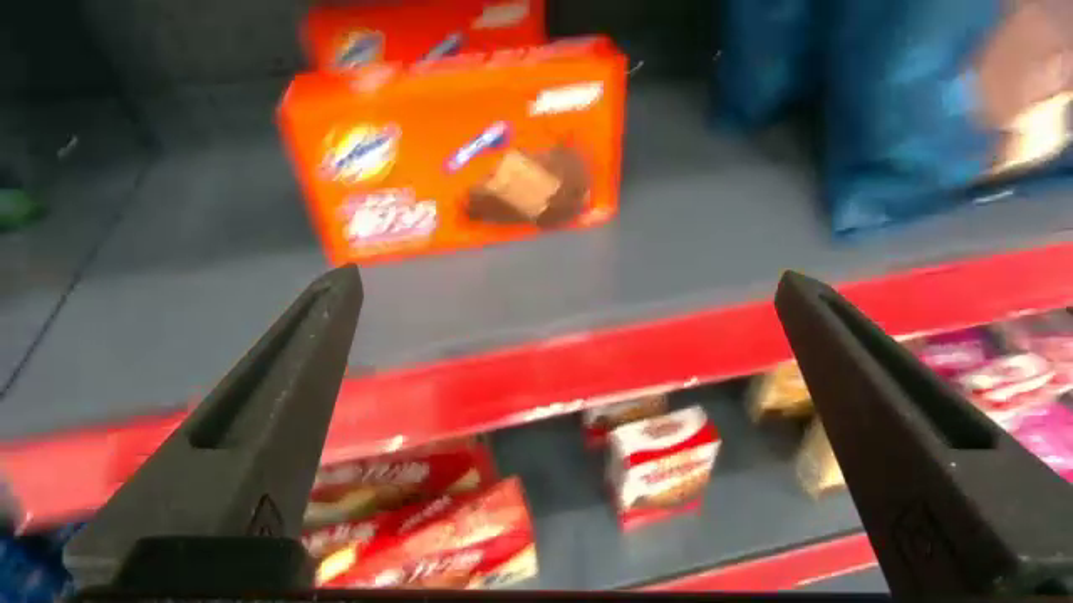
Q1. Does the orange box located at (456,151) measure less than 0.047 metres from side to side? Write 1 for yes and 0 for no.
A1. 0

